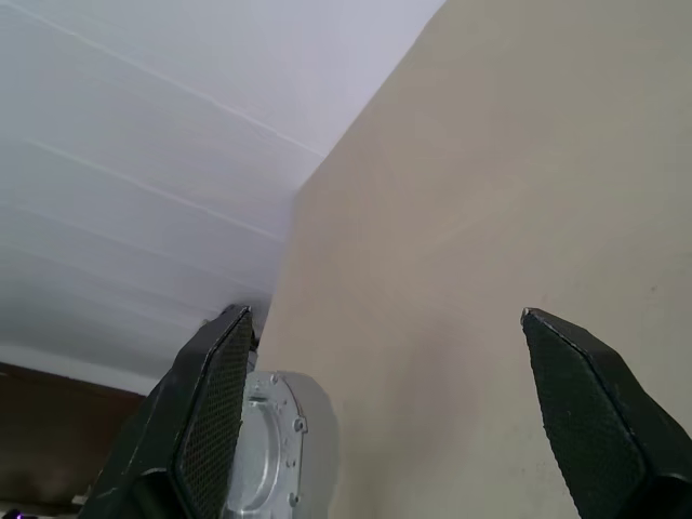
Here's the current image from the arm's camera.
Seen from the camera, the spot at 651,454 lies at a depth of 6.3 cm.
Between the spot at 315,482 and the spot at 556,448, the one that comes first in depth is the spot at 556,448.
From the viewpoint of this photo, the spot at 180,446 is 6.5 cm away.
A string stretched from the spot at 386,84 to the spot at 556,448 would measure 57.6 cm.
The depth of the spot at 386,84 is 59.1 cm.
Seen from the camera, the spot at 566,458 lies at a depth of 8.4 cm.
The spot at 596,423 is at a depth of 7.3 cm.
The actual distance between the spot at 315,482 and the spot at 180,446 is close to 16.4 cm.
